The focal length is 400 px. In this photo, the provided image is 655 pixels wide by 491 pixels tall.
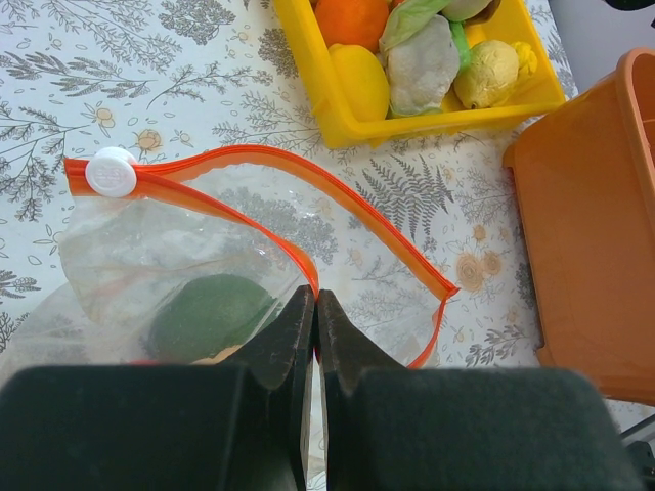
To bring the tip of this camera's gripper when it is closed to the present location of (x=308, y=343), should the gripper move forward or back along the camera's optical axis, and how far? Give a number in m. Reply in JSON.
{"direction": "back", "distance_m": 0.058}

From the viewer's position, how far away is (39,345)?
262mm

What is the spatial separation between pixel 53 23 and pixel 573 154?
0.516 meters

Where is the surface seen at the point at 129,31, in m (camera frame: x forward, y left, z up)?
(0.348, 0.167, 0.191)

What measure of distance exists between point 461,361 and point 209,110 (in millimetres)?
354

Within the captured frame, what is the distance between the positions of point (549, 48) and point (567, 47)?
107mm

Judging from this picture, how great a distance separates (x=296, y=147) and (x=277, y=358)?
13.25 inches

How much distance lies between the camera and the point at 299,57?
407 millimetres

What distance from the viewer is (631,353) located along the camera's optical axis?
0.377 meters

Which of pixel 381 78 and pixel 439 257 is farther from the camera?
pixel 439 257

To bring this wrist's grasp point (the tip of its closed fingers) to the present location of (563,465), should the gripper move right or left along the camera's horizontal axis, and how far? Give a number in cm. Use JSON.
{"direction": "right", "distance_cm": 1.9}

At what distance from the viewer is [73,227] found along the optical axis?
0.285 meters

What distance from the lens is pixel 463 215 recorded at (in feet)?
1.570

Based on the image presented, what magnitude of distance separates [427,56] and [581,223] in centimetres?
24.2

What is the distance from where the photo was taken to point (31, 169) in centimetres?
28.8

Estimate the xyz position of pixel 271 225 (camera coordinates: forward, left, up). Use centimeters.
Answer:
(36.4, 4.3, 2.1)

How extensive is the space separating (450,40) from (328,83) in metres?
0.143

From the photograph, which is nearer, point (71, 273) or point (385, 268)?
point (71, 273)

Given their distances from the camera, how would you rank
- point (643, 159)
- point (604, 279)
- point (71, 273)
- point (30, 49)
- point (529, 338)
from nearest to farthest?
point (71, 273) → point (30, 49) → point (643, 159) → point (604, 279) → point (529, 338)

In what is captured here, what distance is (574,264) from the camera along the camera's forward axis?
434mm

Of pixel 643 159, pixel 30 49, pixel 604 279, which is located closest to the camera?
pixel 30 49

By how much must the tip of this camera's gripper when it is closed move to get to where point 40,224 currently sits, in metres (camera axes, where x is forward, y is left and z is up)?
(0.133, 0.197, 0.036)

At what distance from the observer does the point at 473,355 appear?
432 mm

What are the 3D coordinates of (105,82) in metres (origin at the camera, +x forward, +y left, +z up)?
(0.328, 0.176, 0.138)

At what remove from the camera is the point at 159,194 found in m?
0.152

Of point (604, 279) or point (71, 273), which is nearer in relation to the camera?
point (71, 273)

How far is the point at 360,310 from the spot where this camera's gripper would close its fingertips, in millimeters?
240
